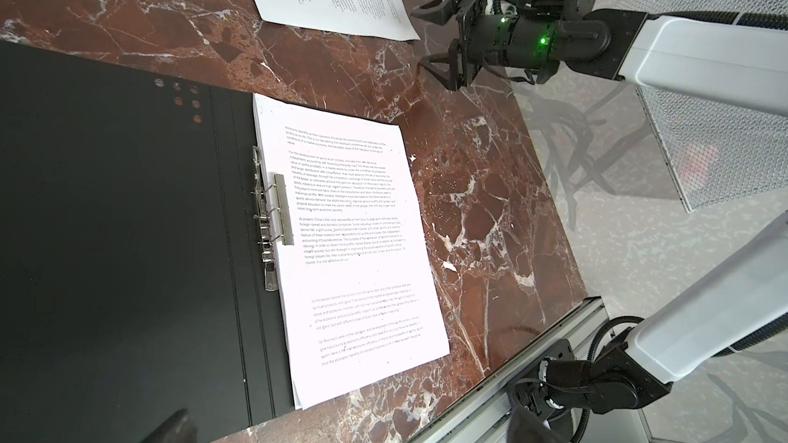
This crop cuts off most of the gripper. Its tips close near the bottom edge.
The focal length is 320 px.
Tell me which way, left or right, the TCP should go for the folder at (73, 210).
left

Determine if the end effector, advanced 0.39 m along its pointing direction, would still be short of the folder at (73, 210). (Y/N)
N

